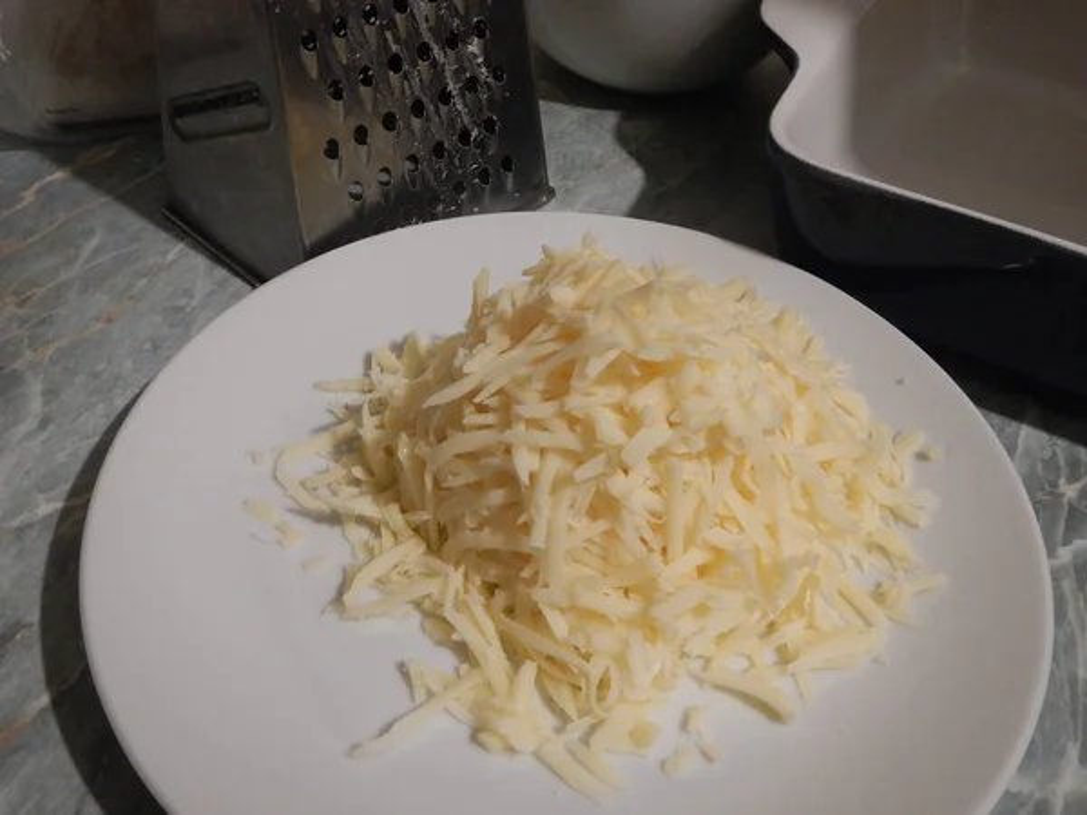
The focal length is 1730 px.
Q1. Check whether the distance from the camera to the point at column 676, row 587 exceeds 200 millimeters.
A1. yes

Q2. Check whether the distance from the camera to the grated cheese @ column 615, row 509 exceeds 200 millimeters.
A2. yes

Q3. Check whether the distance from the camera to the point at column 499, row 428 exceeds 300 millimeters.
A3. yes

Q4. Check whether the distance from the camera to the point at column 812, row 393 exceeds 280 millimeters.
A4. yes

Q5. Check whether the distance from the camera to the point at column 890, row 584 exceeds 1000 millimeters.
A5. no

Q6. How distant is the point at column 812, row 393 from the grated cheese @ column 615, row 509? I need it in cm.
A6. approx. 7.1 centimeters

